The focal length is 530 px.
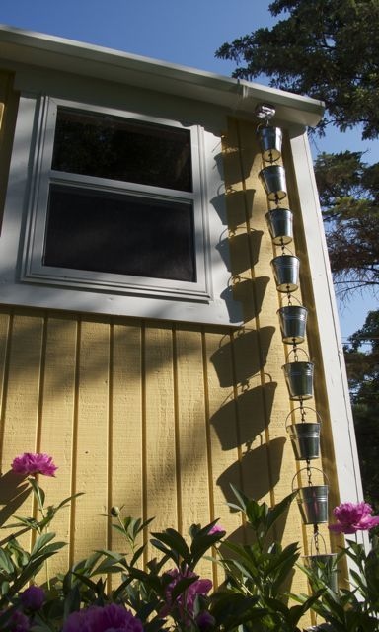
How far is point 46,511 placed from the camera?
75.2 inches

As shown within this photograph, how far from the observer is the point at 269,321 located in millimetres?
2512

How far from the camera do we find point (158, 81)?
2830mm

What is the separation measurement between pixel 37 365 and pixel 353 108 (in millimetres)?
7673

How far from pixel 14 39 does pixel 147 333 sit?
62.6 inches

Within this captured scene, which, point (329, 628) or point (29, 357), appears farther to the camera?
point (29, 357)

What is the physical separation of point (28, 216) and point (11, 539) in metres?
1.34

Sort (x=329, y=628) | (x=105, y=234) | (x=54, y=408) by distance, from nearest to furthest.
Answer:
(x=329, y=628) < (x=54, y=408) < (x=105, y=234)

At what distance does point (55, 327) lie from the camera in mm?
2195

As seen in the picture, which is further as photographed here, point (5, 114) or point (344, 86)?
point (344, 86)

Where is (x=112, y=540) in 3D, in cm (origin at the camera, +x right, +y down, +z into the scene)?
(-29, 83, 195)

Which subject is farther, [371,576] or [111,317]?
[111,317]

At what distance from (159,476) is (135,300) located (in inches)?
29.6

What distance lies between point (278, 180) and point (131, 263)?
2.90 ft

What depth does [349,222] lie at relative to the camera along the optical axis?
305 inches

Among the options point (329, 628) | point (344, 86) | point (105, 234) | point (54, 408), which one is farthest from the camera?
point (344, 86)

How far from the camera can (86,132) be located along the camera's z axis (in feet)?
8.79

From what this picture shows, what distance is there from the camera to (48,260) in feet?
7.61

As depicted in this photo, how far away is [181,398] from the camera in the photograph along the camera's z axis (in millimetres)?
2248

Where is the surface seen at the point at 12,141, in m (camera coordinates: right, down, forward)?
(-0.84, -0.82, 2.49)

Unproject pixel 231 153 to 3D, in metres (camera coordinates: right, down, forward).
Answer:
(0.23, -0.88, 2.86)

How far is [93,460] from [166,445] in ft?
0.99

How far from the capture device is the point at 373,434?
10.4 metres
